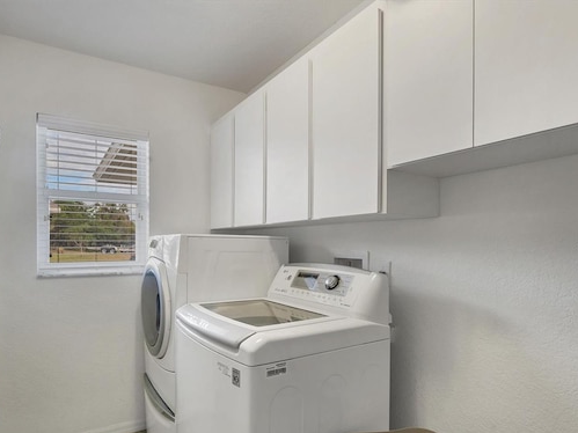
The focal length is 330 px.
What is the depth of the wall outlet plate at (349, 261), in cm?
176.4
